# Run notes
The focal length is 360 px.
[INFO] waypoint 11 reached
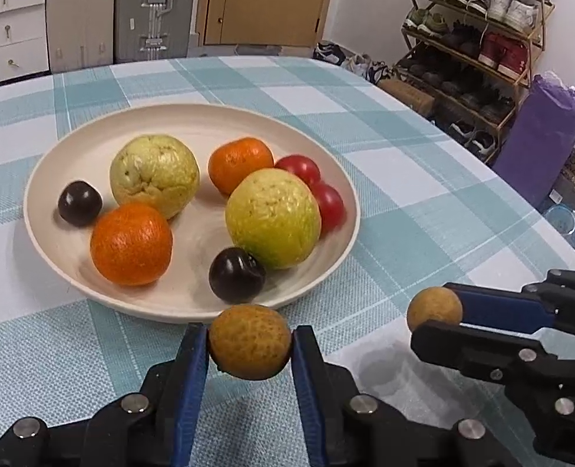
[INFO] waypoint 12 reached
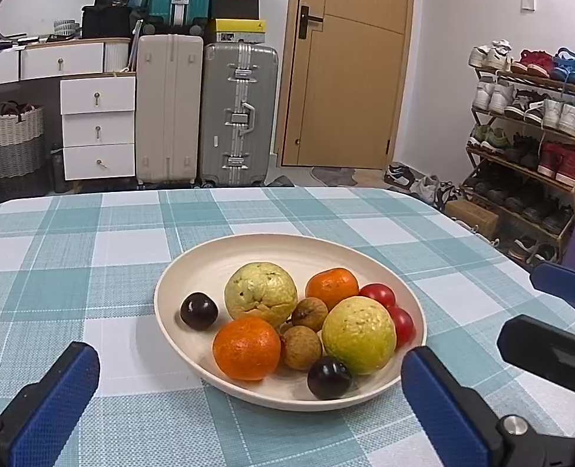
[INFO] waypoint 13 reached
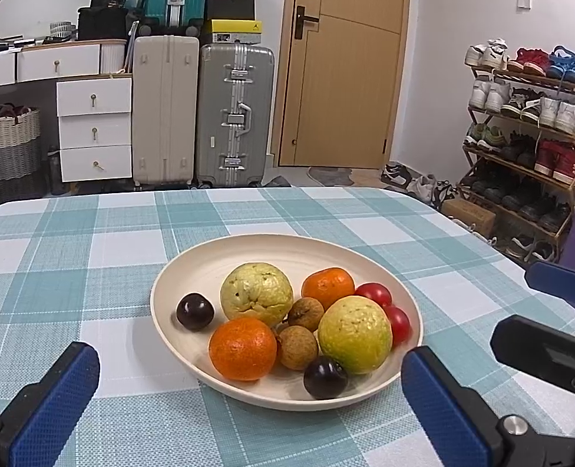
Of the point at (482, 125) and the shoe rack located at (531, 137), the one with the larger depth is the point at (482, 125).
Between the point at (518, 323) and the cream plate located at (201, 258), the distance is 25.1 cm.
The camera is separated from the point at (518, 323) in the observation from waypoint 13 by 11.4 cm.
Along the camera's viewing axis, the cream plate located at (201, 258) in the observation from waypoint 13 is 30.5 cm out.
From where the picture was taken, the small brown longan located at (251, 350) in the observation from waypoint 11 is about 11.1 cm away.
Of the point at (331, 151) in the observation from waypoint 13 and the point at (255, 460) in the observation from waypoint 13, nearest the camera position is the point at (255, 460) in the observation from waypoint 13.
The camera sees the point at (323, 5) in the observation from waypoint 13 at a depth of 200.5 cm.
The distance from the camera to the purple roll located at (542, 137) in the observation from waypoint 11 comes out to 115.9 cm.
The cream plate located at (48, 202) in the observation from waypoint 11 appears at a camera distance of 17.8 cm.
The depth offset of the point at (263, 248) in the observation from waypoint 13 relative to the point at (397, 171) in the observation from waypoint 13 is -207.0 cm.
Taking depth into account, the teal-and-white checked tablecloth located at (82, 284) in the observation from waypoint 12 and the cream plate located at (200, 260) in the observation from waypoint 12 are 10.6 cm apart.
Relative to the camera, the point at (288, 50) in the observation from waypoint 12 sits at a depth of 206.5 cm.
